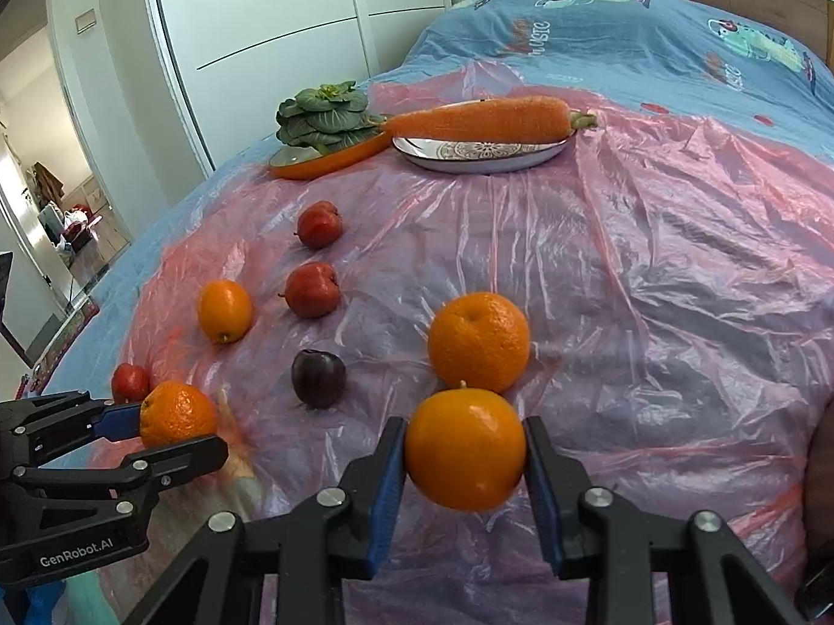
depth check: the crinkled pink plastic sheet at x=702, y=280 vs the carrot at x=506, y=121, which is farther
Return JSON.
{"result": "carrot"}
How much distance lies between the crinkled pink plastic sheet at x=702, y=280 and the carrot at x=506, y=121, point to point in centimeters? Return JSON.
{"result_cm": 23.5}
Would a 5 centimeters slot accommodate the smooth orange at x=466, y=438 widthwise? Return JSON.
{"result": true}
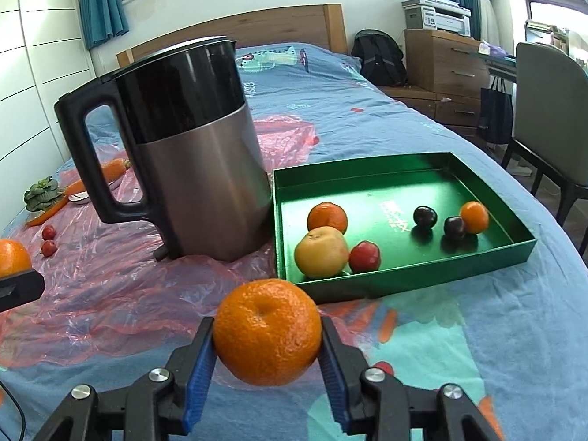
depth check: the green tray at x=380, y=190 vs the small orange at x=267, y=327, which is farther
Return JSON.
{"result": "green tray"}
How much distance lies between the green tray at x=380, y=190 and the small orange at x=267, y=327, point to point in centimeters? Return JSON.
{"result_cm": 32.2}
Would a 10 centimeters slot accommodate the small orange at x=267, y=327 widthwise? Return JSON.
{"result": true}
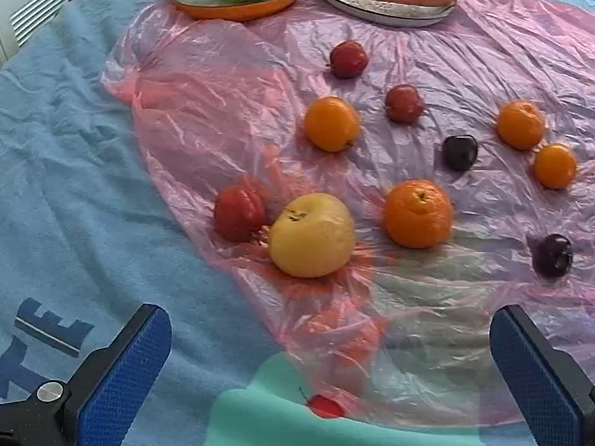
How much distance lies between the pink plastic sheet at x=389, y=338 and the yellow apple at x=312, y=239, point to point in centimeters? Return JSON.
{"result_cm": 7.0}
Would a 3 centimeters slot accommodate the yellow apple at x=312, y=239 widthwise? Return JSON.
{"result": false}
